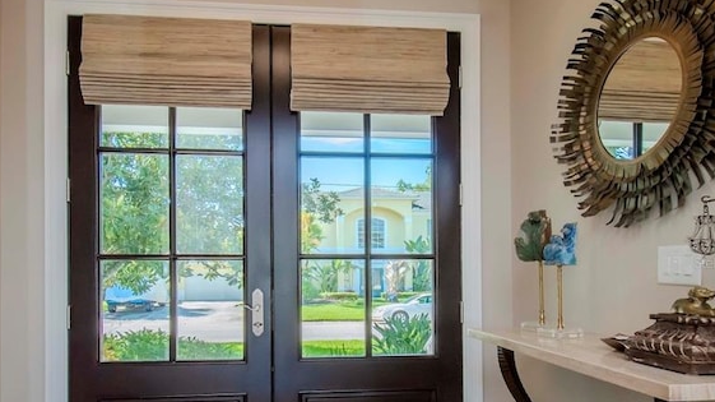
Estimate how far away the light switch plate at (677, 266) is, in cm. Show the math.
Opposite edges: (656, 266), (702, 266)
Actual size ≈ 14.5 cm
Size in pixels = 702 - 656 = 46 px
Focal length ≈ 560 px
Depth = focal length × actual size / size in pixels = 560 × 14.5 / 46 = 176.5 cm
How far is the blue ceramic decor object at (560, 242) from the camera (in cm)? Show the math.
Opposite edges: (565, 223), (565, 266)
Actual size ≈ 16.1 cm
Size in pixels = 266 - 223 = 43 px
Depth = focal length × actual size / size in pixels = 560 × 16.1 / 43 = 209.7 cm
